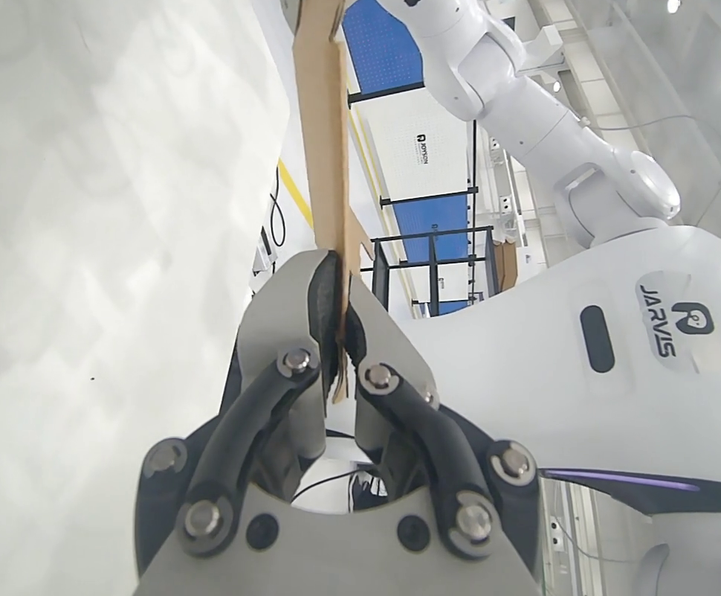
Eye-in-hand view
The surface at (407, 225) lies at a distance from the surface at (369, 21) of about 7.2 feet.
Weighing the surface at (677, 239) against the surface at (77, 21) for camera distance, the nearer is the surface at (77, 21).
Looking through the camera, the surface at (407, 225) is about 14.4 feet away.
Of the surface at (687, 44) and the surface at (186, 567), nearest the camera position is the surface at (186, 567).
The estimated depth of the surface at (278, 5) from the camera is 6.3 feet.
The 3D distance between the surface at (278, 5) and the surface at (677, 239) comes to 7.9 feet.
